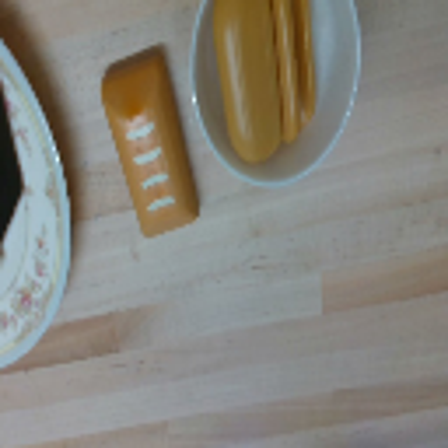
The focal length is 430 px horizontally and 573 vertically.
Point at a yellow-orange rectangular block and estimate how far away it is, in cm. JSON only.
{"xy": [148, 141], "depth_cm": 31.5}
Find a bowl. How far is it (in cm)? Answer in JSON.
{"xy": [337, 106], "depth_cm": 30.6}
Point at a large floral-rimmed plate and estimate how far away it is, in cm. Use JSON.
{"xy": [26, 229], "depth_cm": 34.6}
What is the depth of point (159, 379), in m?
0.415
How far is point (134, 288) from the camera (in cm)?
38.3
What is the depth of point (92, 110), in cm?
33.0
